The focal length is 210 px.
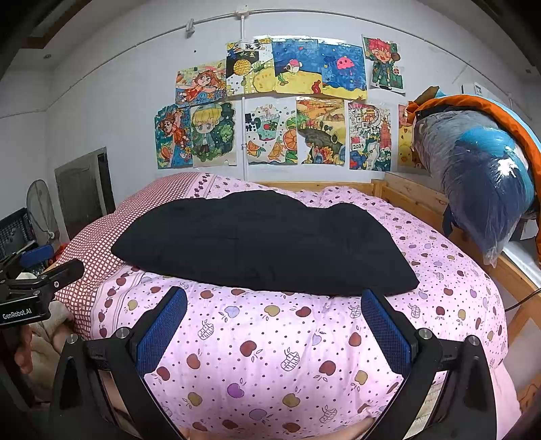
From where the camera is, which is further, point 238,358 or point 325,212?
point 325,212

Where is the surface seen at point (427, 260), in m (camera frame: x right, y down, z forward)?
(0.307, 0.063, 0.324)

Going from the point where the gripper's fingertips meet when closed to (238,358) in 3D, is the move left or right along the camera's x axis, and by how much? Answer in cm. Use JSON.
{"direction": "left", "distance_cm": 3.8}

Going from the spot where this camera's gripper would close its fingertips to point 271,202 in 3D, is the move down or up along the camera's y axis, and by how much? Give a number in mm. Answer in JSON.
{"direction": "up", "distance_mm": 87}

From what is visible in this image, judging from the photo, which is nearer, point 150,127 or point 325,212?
point 325,212

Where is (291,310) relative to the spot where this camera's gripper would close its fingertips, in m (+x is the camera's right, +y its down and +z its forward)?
(0.023, 0.064, 0.117)

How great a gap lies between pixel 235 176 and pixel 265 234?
0.847 metres

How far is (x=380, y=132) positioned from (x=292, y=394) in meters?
1.165

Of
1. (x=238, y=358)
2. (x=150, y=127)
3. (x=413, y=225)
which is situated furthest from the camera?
(x=150, y=127)

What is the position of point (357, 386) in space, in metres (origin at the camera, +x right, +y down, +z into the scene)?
(0.092, 0.169, 0.163)

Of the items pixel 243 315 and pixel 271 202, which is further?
pixel 271 202

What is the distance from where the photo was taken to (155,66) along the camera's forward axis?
0.830 m

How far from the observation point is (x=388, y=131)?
35.96 inches

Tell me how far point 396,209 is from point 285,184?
563 millimetres

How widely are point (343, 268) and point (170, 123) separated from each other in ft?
3.832

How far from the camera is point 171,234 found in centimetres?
31.6

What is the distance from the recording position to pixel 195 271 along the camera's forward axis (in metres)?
0.295

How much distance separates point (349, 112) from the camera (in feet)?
2.957

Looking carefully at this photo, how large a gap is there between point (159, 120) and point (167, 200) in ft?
2.427

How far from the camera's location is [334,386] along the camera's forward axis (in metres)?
0.169

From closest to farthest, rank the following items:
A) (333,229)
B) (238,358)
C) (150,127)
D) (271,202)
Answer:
(238,358), (333,229), (271,202), (150,127)

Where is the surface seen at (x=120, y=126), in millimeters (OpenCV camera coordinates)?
(-996, -677, 982)

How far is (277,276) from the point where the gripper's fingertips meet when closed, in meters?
0.149

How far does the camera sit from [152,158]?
3.476 feet

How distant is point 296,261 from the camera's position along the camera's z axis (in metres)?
0.276

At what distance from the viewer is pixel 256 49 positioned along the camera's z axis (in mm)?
791

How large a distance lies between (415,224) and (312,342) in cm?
45.7
